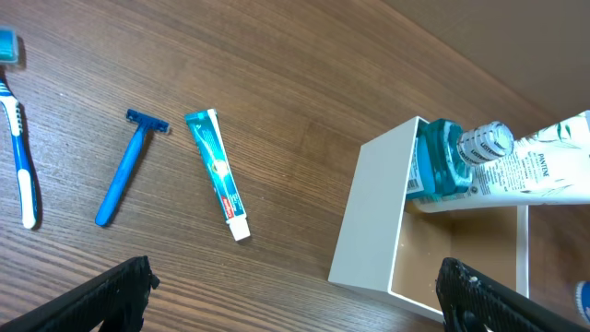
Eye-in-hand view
If this photo were printed on thin paper and held up to a light, would the teal laminate toothpaste tube at (201, 120) look to the right or left of the blue-and-white toothbrush at (31, 216) when seen from the back?
left
If the blue razor at (150, 124) were pulled directly toward the blue-and-white toothbrush at (31, 216), would it move to the right or left in the image?
left
For the teal laminate toothpaste tube at (201, 120) to switch to the other side of the gripper, must it move left or right in the camera's view?
right
In a top-bottom mirrored copy of this photo, which side shows the blue razor at (150, 124), left or right?
left
